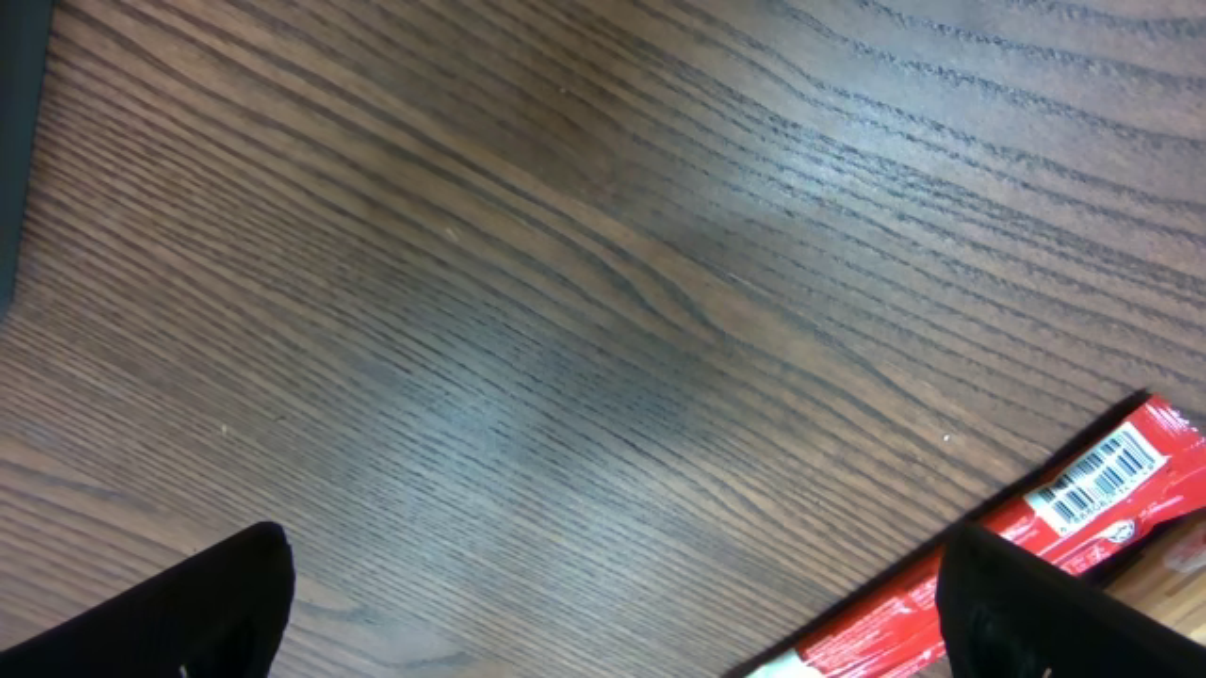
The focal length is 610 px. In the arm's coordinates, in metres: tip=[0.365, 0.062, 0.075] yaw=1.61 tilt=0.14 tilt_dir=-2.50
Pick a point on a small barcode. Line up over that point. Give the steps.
Small barcode: at (1112, 469)
Spot straight below the gripper: (625, 363)
Error right in the image: about 0.133 m
Error up in the image: about -0.022 m
Image right, in the arm's axes = (cos(yaw), sin(yaw)) = (cos(1.61), sin(1.61)) = (-0.039, 0.999)
Image up, in the arm's axes = (-sin(yaw), cos(yaw)) = (-0.999, -0.039)
Move = error right * image right + error up * image up = 0.133 * (-0.039, 0.999) + (-0.022) * (-0.999, -0.039) = (0.017, 0.134) m
New position = tip + move = (0.365, 0.062) + (0.017, 0.134) = (0.382, 0.196) m
Distance to move = sqrt(0.017^2 + 0.134^2) = 0.135 m
Lined up to begin with (within 0.02 m)? 0.135 >= 0.02, so no
